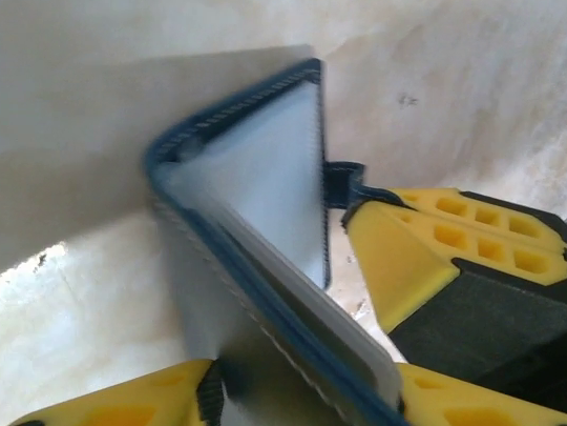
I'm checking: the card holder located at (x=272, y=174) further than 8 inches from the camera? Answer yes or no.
No.
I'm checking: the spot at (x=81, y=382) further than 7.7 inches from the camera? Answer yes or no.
No.
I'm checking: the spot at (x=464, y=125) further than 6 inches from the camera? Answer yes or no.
Yes.
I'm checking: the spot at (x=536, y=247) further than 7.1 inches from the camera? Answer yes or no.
No.
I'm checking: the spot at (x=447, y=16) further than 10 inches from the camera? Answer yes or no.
No.
